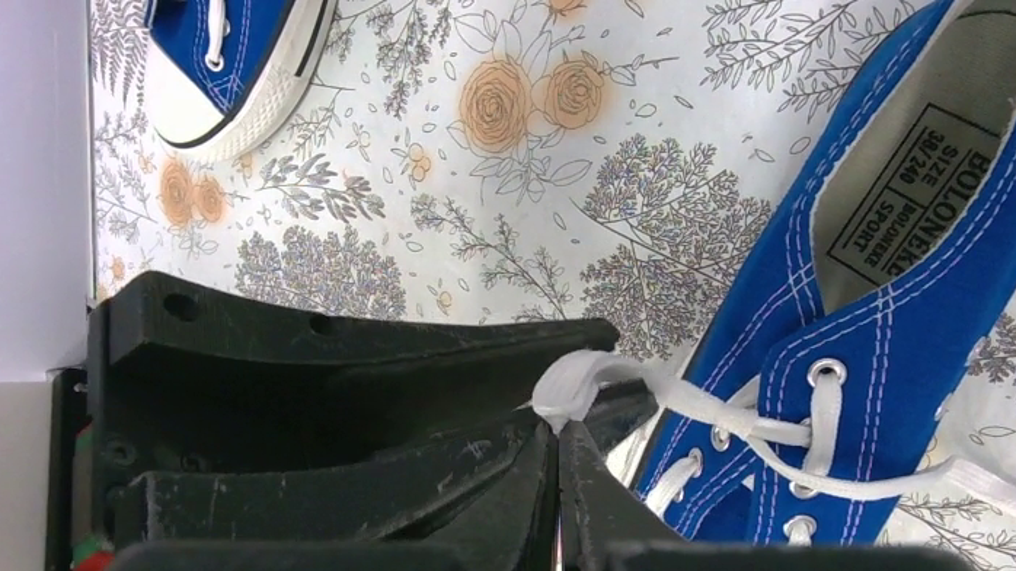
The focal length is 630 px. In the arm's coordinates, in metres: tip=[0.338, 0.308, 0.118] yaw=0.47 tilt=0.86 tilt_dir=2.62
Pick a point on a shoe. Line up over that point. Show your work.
Shoe: at (233, 51)
Where the gripper would land: (599, 415)
Gap right in the picture ~ -0.244 m
Gap up in the picture ~ 0.141 m
Picture right, in the arm's axes = (cos(yaw), sin(yaw)) = (cos(0.47), sin(0.47)) = (0.892, 0.453)
Picture up, in the arm's axes = (-sin(yaw), cos(yaw)) = (-0.453, 0.892)
Move = gap right * picture right + gap up * picture up = -0.244 * (0.892, 0.453) + 0.141 * (-0.453, 0.892) = (-0.282, 0.015) m
Goal = tip + move = (0.338, 0.308) + (-0.282, 0.015) = (0.056, 0.323) m
Distance to move = sqrt((-0.282)**2 + 0.015**2) = 0.282 m
Lined up to begin with (within 0.02 m)? 0.282 >= 0.02, so no
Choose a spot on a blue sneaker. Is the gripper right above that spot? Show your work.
Blue sneaker: at (958, 152)
Where the gripper would land: (599, 415)
Gap right in the picture ~ 0.073 m
Gap up in the picture ~ 0.069 m
Picture right, in the arm's axes = (cos(yaw), sin(yaw)) = (cos(0.47), sin(0.47)) = (0.892, 0.453)
Picture up, in the arm's axes = (-sin(yaw), cos(yaw)) = (-0.453, 0.892)
Move = gap right * picture right + gap up * picture up = 0.073 * (0.892, 0.453) + 0.069 * (-0.453, 0.892) = (0.034, 0.095) m
Goal = tip + move = (0.338, 0.308) + (0.034, 0.095) = (0.372, 0.403) m
Distance to move = sqrt(0.034**2 + 0.095**2) = 0.101 m
Lined up (within 0.02 m)? 0.101 >= 0.02, so no
